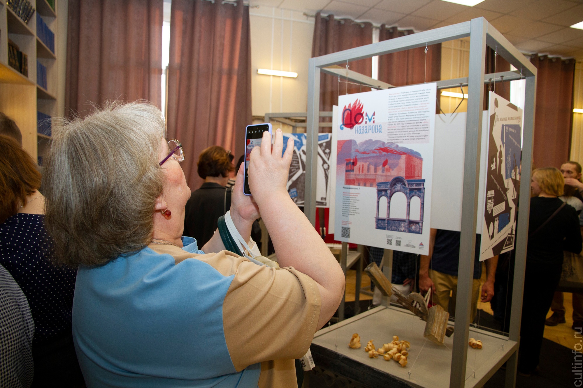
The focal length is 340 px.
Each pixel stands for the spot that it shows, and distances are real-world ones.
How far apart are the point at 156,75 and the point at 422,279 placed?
3885mm

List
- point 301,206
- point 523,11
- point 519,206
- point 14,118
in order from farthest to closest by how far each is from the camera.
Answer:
point 523,11 > point 301,206 > point 14,118 > point 519,206

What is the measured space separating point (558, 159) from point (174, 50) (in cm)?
670

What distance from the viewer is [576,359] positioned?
2717 millimetres

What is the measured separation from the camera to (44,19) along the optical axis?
3635mm

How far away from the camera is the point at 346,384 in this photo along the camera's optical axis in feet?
4.61

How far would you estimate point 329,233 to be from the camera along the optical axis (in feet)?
6.82

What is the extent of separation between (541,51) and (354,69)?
3635 mm

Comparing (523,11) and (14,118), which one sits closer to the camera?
(14,118)

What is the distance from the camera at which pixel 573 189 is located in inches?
136

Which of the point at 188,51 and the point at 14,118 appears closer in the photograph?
the point at 14,118

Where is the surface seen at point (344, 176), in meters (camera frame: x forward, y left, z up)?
(1.59, -0.25, 0.08)

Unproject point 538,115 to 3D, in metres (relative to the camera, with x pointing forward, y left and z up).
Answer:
(6.20, -4.47, 1.42)

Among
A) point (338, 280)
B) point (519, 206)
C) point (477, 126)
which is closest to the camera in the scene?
point (338, 280)

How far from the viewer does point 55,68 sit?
3682 millimetres

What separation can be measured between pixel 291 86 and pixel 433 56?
7.63 ft

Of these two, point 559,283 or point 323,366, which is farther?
point 559,283

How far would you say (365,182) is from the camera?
1.52 m

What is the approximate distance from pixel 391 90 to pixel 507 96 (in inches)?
206

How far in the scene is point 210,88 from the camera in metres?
4.55

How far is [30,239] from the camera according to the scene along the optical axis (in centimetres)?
110

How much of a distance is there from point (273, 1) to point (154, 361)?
16.4 feet

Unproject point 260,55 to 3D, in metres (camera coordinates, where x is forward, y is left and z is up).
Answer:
(4.96, 0.45, 2.02)
